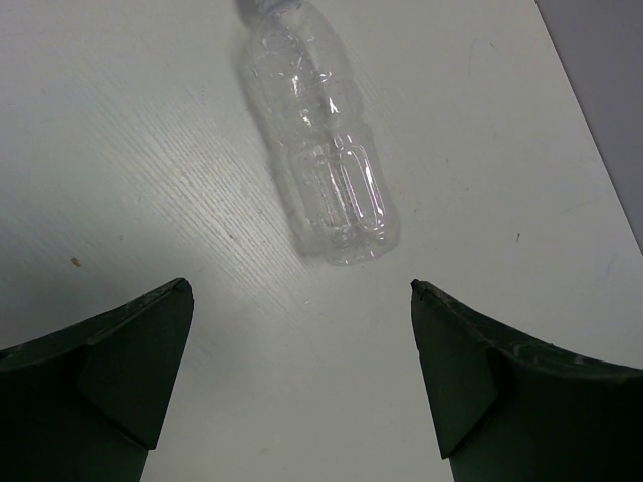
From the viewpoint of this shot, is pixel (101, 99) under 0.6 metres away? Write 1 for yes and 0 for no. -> 1
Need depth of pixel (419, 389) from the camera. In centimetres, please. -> 37.4 centimetres
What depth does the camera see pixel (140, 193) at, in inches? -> 10.4 inches
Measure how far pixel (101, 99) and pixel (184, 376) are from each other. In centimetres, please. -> 19.5 centimetres
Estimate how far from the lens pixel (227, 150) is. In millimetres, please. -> 286 millimetres
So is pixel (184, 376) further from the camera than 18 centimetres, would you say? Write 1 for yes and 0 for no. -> 1
